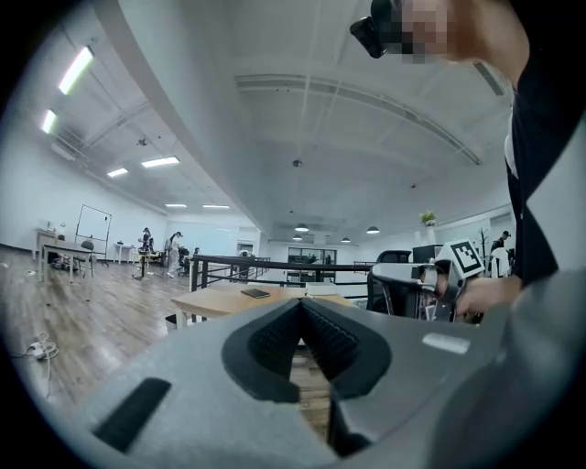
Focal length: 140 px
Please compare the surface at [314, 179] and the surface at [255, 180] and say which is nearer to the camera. the surface at [255, 180]
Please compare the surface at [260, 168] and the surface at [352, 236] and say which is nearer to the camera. the surface at [260, 168]
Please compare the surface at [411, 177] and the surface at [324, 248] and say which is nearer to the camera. the surface at [411, 177]
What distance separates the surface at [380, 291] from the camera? 1.05 m
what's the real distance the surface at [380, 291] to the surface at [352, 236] 7.23 m
